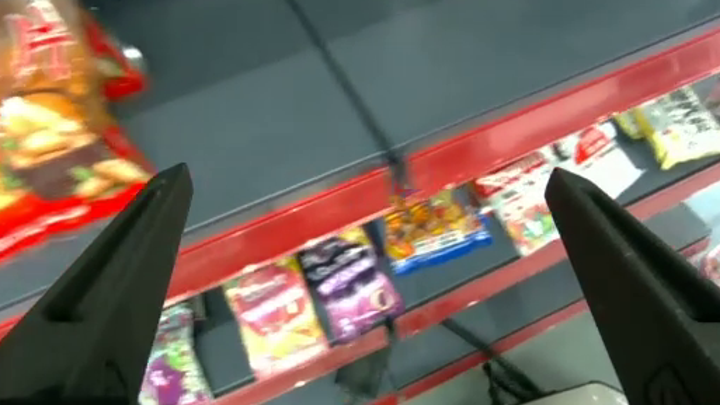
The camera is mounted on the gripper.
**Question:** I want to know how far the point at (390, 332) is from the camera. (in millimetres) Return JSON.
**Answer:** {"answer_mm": 713}

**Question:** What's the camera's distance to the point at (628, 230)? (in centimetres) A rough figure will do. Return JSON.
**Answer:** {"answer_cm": 10}

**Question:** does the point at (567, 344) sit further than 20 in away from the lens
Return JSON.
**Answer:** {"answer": true}

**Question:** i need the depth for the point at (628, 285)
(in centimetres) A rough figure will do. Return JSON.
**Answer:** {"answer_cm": 9}

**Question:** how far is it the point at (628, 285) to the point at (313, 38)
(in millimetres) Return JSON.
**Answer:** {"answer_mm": 378}

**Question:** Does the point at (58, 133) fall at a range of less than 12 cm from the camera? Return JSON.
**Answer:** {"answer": false}

